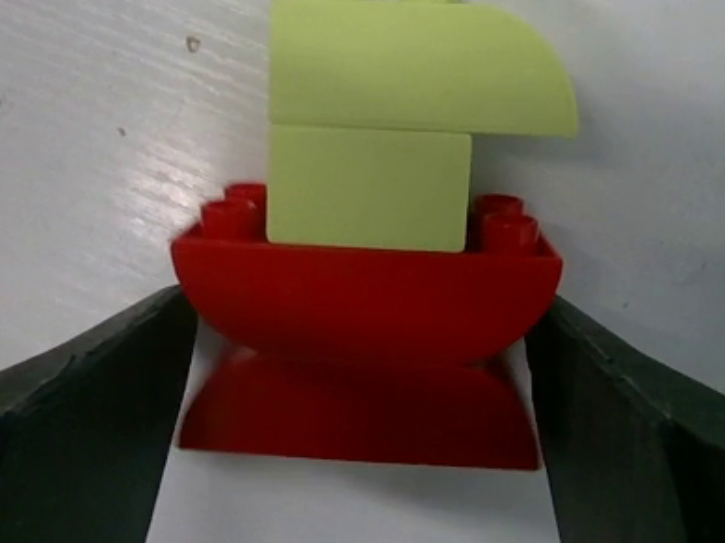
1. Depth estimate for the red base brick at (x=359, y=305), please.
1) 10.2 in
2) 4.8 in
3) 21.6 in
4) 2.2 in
2
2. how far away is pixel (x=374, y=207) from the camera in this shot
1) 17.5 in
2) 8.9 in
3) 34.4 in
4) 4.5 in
4
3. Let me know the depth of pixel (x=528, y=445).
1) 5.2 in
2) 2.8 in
1
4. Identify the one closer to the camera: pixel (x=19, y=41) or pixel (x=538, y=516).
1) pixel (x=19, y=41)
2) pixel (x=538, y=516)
1
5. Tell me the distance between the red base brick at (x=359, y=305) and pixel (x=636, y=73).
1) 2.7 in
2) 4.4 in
1
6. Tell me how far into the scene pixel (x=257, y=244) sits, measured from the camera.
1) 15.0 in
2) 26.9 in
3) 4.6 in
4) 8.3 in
3
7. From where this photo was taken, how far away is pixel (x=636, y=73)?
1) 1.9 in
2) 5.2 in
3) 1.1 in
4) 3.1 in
2
